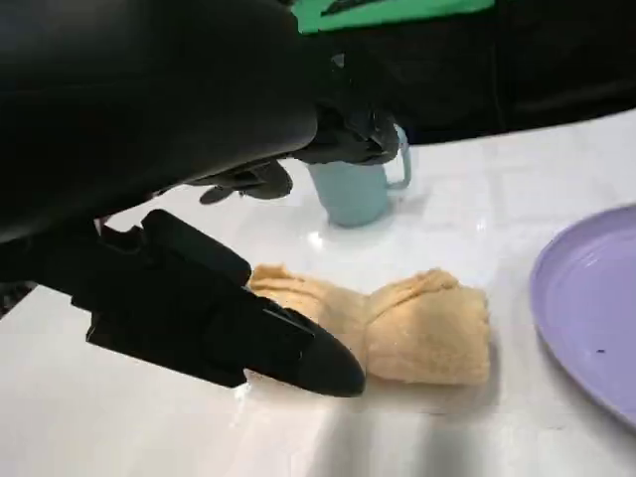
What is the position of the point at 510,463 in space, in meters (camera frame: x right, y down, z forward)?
(0.098, 0.117, 0.202)

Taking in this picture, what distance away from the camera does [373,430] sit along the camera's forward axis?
0.24 metres

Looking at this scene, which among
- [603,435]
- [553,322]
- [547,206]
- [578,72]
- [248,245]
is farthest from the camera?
[578,72]

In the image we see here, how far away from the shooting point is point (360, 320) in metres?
0.26

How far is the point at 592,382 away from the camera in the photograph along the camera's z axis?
0.684 feet

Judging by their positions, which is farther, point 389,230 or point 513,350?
point 389,230

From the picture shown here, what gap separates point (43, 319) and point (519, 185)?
58.3 cm

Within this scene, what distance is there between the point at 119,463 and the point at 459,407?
0.24 meters

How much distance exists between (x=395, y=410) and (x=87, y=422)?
0.844ft

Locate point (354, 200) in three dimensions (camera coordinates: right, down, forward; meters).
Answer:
(0.032, -0.042, 0.409)

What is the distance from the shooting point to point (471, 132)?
81.9 cm

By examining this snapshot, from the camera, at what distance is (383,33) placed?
2.427 feet

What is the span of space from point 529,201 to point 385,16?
54.5 cm

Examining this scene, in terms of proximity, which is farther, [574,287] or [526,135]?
[526,135]

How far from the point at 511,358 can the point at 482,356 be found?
0.04 meters

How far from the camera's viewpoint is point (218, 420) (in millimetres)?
284

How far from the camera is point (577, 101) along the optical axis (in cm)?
72.5

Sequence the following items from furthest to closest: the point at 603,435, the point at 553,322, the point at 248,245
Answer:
the point at 248,245, the point at 553,322, the point at 603,435

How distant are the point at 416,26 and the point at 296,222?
1.607 ft

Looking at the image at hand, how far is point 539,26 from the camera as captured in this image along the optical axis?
68.2 centimetres

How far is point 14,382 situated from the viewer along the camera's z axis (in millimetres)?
403

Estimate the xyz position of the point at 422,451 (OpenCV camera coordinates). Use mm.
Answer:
(57, 121, 222)

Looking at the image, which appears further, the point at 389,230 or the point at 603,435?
the point at 389,230
